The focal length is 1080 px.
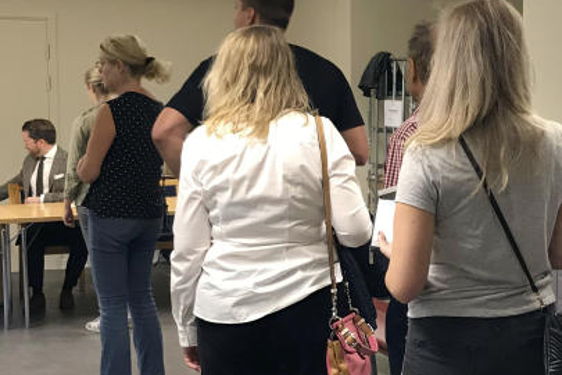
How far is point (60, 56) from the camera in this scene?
9598mm

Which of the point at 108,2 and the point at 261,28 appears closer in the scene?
the point at 261,28

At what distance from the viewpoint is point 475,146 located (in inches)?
77.6

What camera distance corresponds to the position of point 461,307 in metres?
1.99

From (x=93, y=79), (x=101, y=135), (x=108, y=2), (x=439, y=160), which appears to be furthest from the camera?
(x=108, y=2)

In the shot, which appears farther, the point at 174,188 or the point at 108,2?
the point at 108,2

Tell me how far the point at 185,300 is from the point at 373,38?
667 cm

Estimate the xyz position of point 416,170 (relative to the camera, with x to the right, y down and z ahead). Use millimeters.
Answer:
(249, -32, 1969)

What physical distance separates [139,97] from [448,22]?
104 inches

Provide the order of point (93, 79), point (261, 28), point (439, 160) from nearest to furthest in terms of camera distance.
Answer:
point (439, 160), point (261, 28), point (93, 79)

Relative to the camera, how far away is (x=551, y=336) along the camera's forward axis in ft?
6.49

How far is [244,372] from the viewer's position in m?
2.49

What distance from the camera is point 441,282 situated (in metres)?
2.01

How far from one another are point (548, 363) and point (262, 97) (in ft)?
3.05

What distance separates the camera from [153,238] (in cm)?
458

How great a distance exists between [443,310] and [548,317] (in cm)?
21

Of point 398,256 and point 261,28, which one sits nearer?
point 398,256

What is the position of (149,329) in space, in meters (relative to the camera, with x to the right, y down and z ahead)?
(-0.55, 0.60, 4.62)

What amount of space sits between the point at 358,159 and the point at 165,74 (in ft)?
6.00

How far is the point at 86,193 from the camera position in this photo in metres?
4.49

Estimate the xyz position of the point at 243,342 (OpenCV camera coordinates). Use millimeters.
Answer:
(-85, 353, 2471)

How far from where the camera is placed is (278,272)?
2467mm

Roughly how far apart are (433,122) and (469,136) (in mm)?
74
